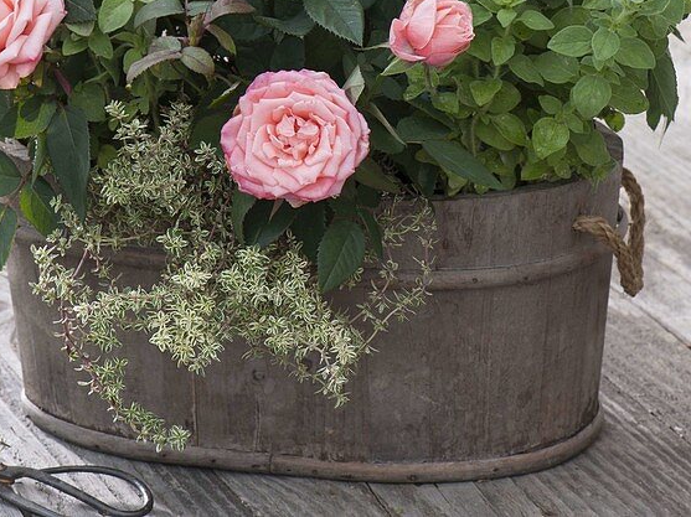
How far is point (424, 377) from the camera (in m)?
2.000
